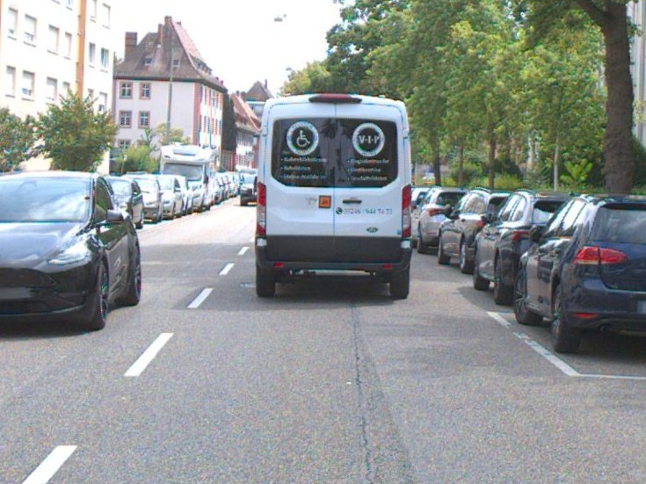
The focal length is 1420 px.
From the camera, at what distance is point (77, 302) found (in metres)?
14.7

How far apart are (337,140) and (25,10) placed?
58687mm

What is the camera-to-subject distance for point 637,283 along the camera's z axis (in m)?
12.7

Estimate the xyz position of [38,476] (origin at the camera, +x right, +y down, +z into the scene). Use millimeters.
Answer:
(-1476, 1156, 7450)

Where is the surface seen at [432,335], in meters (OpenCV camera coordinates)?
(1.09, 0.89, 14.07)

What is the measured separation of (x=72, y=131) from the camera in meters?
71.5

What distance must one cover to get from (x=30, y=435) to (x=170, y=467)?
54.9 inches

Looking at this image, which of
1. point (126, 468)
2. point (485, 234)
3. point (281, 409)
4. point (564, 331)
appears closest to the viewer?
point (126, 468)

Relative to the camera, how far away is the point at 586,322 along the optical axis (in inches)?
503

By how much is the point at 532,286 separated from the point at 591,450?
7.13m

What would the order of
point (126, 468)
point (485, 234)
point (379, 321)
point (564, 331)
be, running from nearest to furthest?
point (126, 468), point (564, 331), point (379, 321), point (485, 234)

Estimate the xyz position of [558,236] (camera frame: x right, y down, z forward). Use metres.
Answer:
(2.36, -0.06, 14.22)

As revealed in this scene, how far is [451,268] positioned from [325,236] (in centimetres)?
872

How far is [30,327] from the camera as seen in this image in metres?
15.0

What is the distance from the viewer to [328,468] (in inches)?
305

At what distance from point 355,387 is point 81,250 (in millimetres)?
5146

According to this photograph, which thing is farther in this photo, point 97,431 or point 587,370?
point 587,370

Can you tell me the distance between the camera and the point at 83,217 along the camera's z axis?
16923mm

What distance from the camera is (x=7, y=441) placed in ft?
27.8

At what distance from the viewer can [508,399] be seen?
10.2 meters

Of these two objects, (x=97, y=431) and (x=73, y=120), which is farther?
(x=73, y=120)

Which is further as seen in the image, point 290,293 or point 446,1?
point 446,1

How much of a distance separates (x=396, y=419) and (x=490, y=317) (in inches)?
285
